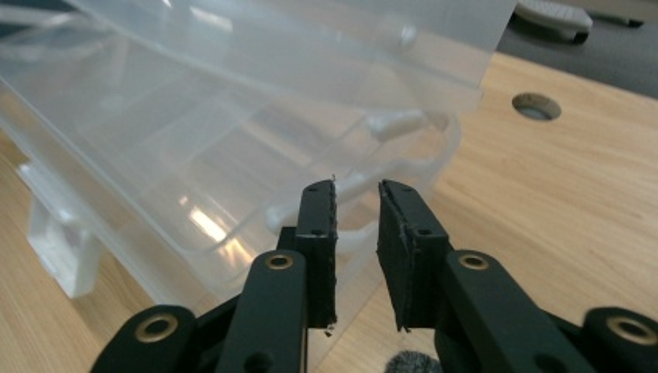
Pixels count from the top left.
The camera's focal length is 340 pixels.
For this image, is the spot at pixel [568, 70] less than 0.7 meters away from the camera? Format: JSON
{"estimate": false}

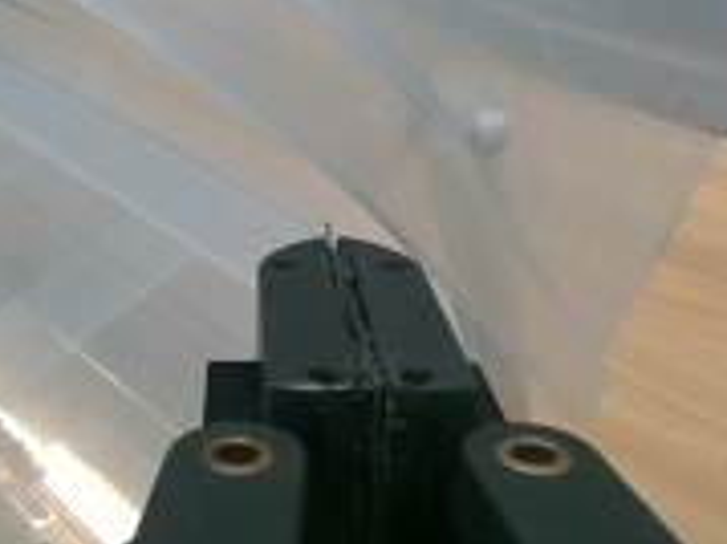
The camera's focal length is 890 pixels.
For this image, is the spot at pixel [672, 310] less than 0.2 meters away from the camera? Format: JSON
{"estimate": false}

